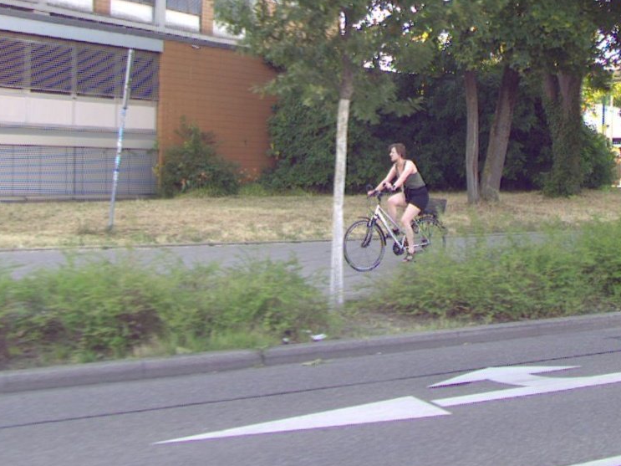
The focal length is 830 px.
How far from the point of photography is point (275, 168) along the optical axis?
2866cm

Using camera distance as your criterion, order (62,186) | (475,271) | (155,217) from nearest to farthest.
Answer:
(475,271) → (155,217) → (62,186)

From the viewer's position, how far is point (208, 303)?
716 cm

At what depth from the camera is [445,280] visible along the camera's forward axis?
8767 millimetres

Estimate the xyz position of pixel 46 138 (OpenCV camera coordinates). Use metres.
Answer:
(-7.20, -2.48, 22.54)

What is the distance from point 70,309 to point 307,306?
85.2 inches

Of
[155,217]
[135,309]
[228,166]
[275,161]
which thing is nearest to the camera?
[135,309]

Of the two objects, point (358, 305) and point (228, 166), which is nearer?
point (358, 305)

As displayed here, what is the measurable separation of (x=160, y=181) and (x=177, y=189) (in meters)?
0.88

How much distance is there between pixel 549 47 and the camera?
19.3m

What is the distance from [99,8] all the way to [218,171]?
17269 millimetres

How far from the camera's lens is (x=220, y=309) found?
738cm

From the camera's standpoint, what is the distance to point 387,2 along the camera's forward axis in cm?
765

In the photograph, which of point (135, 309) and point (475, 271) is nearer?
point (135, 309)

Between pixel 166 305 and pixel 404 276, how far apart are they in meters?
2.75

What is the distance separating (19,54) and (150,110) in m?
4.52

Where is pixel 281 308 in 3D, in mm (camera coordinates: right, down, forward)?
(-262, 652, 7589)

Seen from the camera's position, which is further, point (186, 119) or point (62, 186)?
point (186, 119)

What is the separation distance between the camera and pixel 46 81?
22.6 metres

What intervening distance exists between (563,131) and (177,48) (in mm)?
12325

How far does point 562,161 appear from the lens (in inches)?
1019

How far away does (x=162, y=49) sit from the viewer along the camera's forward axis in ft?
82.2

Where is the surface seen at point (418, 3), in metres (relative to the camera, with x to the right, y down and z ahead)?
(1.03, -2.11, 7.84)
